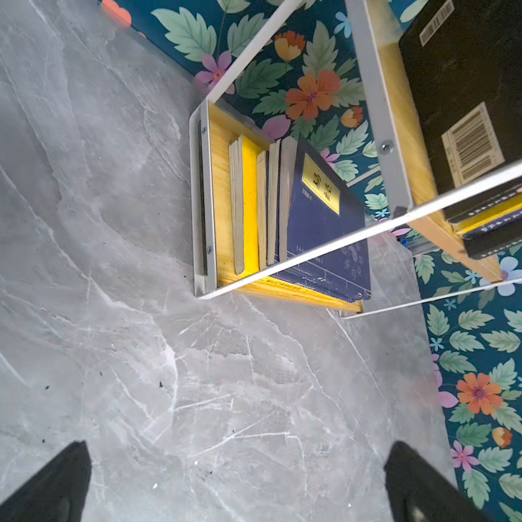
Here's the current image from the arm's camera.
<question>Which way and how far, horizontally and vertically, to line the fingers up with the yellow label near column 315, row 179?</question>
<answer>Translate 88 mm to the right and 28 mm up.</answer>
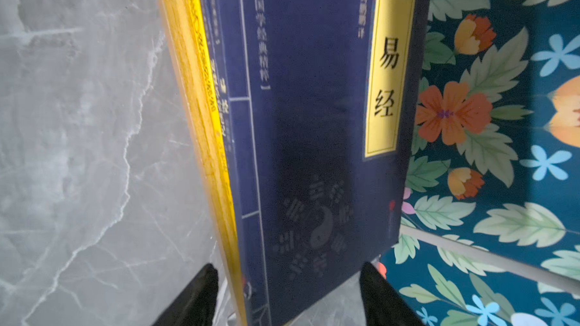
<question>Which way and how far, horizontally and vertically, to line the fingers up with the yellow title label near column 393, row 14?</question>
<answer>Translate 64 mm to the right and 96 mm up.</answer>
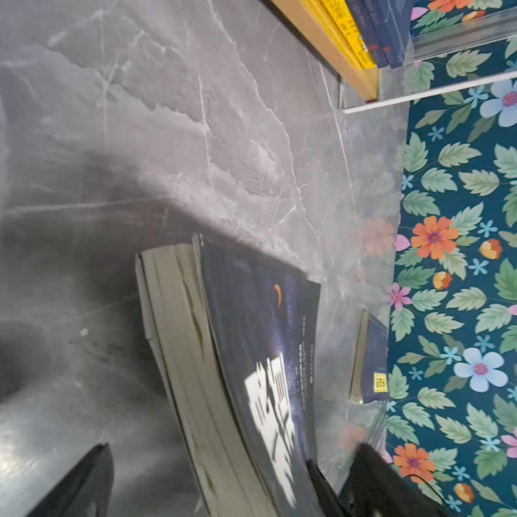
<question>Which way and how far, horizontally and vertically, to line the fingers up with the yellow book near column 348, row 29?</question>
<answer>Translate 75 mm to the right and 133 mm up.</answer>
